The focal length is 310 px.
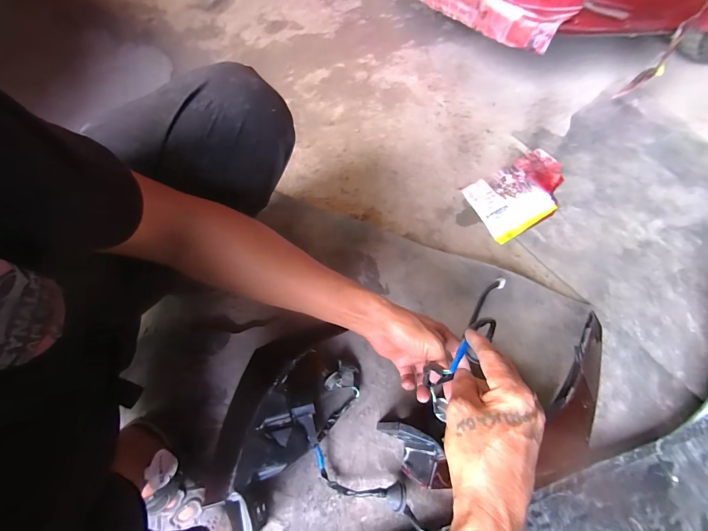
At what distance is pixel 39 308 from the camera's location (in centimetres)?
21.1

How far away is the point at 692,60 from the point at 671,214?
1.547 feet

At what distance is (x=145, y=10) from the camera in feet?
3.036

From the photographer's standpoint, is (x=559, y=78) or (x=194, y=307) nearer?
(x=194, y=307)

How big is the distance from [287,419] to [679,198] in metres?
0.877

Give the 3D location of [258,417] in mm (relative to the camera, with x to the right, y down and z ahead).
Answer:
(-134, 211, 429)

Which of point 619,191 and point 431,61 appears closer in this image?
point 619,191

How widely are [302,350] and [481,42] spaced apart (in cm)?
95.1

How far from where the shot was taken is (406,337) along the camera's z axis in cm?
36.1

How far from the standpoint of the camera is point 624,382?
1.763 feet

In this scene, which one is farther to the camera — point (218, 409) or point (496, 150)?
point (496, 150)

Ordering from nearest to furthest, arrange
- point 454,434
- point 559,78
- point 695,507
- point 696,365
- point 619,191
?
point 454,434 → point 695,507 → point 696,365 → point 619,191 → point 559,78

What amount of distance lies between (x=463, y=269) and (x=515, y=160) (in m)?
0.308

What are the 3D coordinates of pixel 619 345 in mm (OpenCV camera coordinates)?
(471, 143, 548)

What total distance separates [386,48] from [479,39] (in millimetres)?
261

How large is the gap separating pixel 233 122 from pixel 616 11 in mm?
727

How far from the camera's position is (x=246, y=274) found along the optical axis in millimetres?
326

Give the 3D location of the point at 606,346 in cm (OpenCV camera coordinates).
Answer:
(45.0, 14.5, 55.2)

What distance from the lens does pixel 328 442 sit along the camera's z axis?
518 mm

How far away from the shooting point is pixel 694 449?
1.610 ft

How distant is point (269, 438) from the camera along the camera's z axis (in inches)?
17.09

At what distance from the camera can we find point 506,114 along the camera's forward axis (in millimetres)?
767

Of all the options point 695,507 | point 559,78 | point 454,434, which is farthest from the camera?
point 559,78
